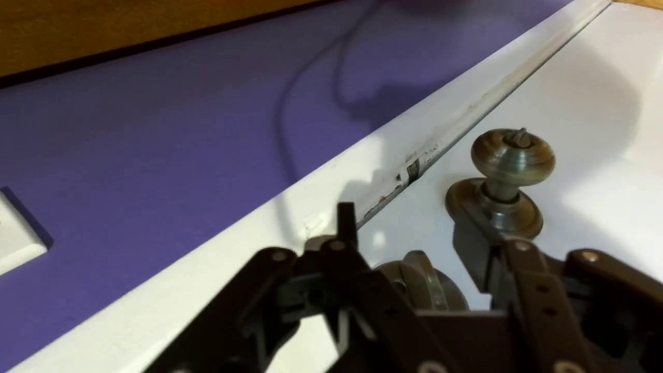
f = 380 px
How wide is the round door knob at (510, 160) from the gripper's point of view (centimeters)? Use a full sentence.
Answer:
For the round door knob at (510, 160), the width is 4.4 cm.
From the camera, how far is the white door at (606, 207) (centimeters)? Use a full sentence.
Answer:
The camera is separated from the white door at (606, 207) by 29.2 cm.
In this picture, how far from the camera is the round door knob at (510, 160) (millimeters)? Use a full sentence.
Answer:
The round door knob at (510, 160) sits 239 mm from the camera.
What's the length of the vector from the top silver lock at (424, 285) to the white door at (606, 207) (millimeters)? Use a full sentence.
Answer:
The estimated distance from the white door at (606, 207) to the top silver lock at (424, 285) is 192 mm.
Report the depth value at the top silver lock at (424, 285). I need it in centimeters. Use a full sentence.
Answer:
In camera coordinates, the top silver lock at (424, 285) has a depth of 19.6 cm.
